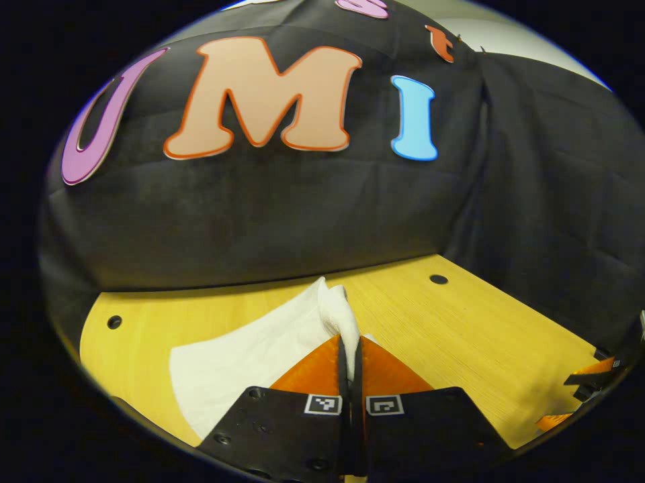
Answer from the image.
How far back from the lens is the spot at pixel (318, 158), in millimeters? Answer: 386 millimeters from the camera.
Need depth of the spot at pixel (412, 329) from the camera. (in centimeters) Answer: Roughly 34.6 centimeters.
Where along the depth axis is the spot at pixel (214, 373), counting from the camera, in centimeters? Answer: The depth is 23.1 centimeters.
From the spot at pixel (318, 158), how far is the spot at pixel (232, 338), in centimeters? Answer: Close to 39.6 centimeters.
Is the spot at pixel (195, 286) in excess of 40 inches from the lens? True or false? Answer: False
